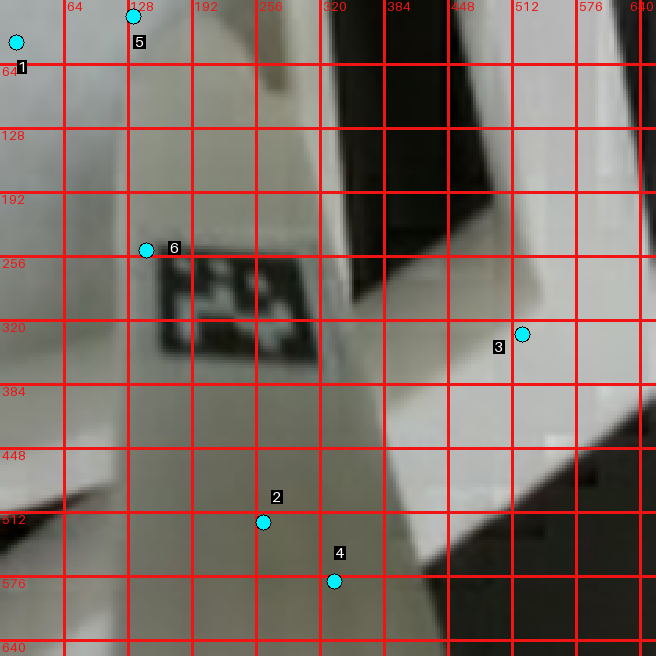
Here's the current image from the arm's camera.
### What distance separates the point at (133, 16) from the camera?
Maybe 7.8 inches.

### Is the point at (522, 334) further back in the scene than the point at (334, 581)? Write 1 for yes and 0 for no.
1

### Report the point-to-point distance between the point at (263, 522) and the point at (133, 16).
I'd say 4.3 inches.

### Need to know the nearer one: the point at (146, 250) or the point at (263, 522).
the point at (263, 522)

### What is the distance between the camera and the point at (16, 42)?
Roughly 7.7 inches from the viewpoint.

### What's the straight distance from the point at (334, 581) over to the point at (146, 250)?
I get 1.9 inches.

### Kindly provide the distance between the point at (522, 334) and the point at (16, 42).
Just about 4.0 inches.

